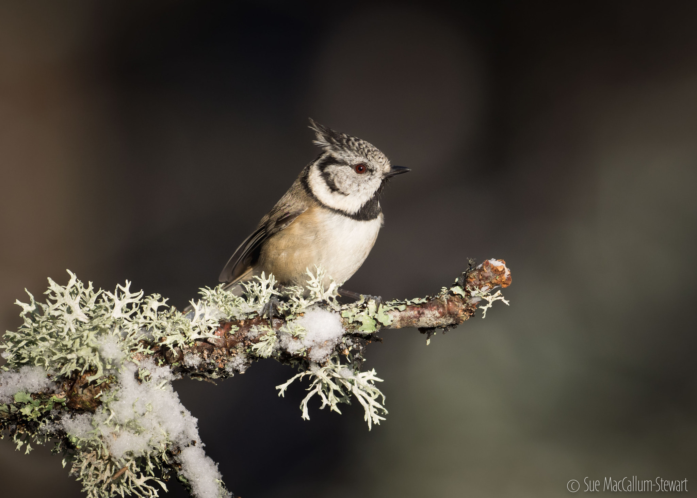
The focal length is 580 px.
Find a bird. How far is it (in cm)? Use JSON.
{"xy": [319, 216], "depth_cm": 23.1}
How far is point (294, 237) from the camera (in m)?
0.23
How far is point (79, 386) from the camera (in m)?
0.14
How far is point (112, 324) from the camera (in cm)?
14.1
